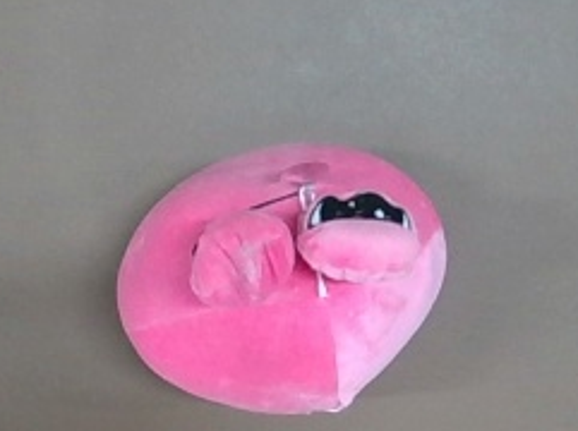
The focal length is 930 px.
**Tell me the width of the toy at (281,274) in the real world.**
About 0.156 metres.

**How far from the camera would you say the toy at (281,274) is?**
About 0.450 metres.

